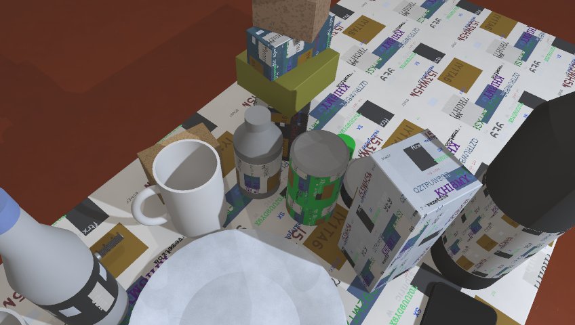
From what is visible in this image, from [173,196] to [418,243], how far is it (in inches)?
10.00

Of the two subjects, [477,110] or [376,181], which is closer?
[376,181]

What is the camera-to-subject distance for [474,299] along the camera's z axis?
0.46 meters

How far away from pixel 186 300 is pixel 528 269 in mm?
418

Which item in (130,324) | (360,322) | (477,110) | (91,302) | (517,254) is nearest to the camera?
(91,302)

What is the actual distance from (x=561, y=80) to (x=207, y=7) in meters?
1.56

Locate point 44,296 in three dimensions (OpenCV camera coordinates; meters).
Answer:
(-0.194, 0.108, 0.316)

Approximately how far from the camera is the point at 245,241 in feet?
1.58

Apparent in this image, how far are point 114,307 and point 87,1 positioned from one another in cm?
184.9

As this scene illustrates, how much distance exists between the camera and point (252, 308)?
17.55 inches

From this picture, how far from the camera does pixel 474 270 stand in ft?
1.43

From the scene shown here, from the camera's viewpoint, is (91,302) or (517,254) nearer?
(91,302)

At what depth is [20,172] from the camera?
1274 millimetres

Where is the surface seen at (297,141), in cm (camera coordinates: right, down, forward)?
(1.1, -2.4, 44.0)

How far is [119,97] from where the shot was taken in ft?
4.89

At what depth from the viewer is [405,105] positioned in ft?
2.14

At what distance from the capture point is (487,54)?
0.74 m

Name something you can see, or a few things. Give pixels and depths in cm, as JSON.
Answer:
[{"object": "can", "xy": [315, 176], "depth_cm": 41.8}, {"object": "mug", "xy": [186, 174], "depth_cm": 49.6}, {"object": "bottle", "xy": [258, 154], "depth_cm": 45.7}, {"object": "box", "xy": [403, 206], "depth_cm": 33.0}]
